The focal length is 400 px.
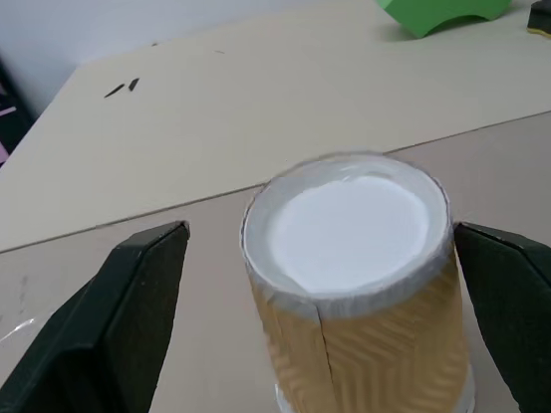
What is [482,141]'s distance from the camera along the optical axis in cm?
23.5

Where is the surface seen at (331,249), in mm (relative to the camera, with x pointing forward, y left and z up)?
(89, -13, -10)

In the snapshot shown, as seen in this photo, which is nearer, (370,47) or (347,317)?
(347,317)

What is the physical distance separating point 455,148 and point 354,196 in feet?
0.54

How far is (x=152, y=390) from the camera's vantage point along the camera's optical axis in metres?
0.08

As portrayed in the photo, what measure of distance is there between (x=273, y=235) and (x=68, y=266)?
0.19 meters

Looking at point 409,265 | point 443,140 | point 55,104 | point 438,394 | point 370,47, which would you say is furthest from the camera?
point 55,104

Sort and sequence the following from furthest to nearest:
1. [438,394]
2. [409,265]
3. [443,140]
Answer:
[443,140] → [438,394] → [409,265]

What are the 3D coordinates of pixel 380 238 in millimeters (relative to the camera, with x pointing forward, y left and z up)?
(88, -24, -7)

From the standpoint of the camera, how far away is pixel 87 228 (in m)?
0.26

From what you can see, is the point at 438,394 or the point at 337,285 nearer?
the point at 337,285

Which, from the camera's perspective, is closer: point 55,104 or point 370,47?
point 370,47

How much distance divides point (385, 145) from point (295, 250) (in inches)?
7.19

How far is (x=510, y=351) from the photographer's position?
0.248ft

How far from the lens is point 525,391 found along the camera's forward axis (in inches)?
2.79

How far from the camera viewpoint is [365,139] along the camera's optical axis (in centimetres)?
26.4

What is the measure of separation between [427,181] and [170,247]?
0.06 metres

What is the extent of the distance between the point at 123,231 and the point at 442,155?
0.663 feet

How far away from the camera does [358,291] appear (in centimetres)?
7.8

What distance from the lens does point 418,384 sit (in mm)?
94

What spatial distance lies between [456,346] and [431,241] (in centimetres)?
3.6

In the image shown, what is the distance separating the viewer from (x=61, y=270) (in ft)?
0.78

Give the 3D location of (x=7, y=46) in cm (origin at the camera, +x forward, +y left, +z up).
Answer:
(56.5, 37.8, 22.7)
